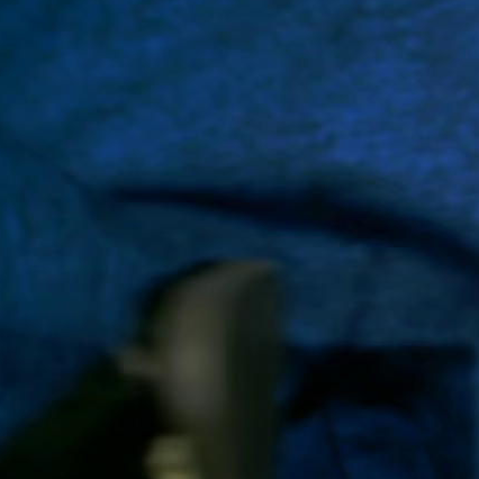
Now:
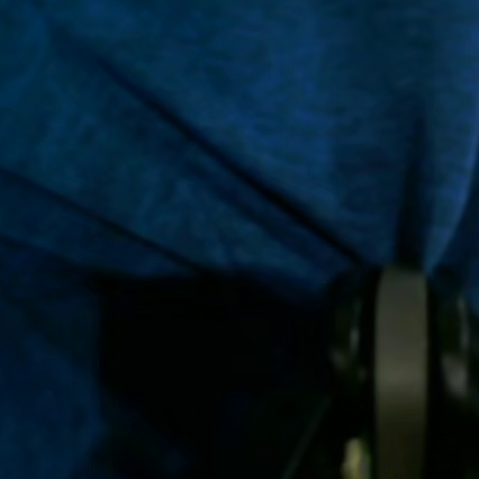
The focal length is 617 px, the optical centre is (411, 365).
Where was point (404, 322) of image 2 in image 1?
moved
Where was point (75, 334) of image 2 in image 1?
out of view
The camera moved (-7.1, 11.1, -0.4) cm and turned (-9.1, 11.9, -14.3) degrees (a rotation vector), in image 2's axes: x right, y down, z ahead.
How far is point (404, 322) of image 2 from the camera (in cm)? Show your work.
Match in image 1: it moved, so can't triangulate
Estimated depth: about 9.8 cm
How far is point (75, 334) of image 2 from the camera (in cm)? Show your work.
Match in image 1: out of view, so can't triangulate
Estimated depth: about 12.5 cm
